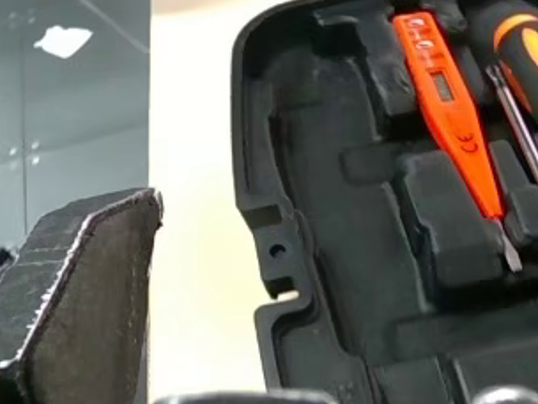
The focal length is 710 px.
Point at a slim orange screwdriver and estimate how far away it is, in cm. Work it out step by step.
Position in the image: (446, 105)
Endpoints: (443, 149), (482, 133)
Apparent span = sqrt((482 - 443)^2 + (149 - 133)^2) = 42 px
Physical span: about 1.5 cm
Distance = focal length * physical span / apparent span = 710 * 1.5 / 42 = 25.4 cm
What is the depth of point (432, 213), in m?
0.221
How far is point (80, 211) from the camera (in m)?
0.080
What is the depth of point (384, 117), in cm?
26.1
